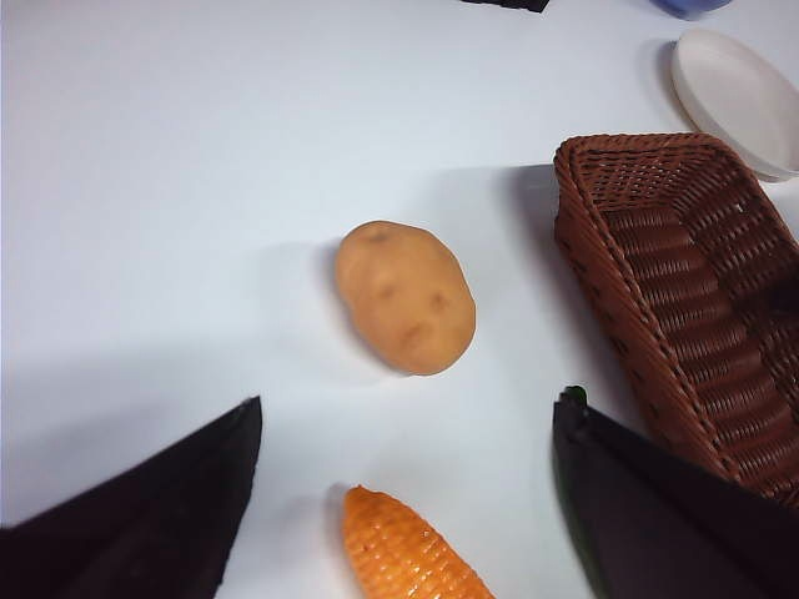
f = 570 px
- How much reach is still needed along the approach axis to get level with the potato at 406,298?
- 0.158m
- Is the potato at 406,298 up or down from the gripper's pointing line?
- down
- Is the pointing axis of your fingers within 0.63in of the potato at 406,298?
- no
